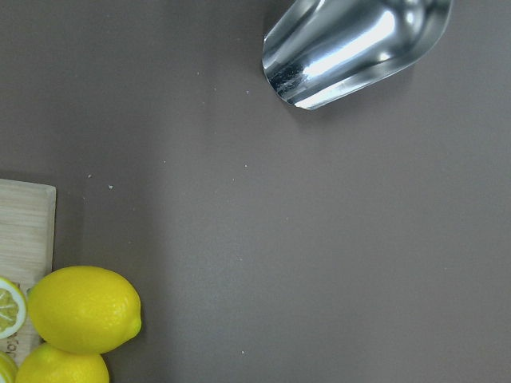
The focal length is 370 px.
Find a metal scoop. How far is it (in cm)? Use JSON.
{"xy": [351, 47], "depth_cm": 29.6}
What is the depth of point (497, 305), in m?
0.37
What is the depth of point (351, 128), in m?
0.33
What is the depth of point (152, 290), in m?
0.34
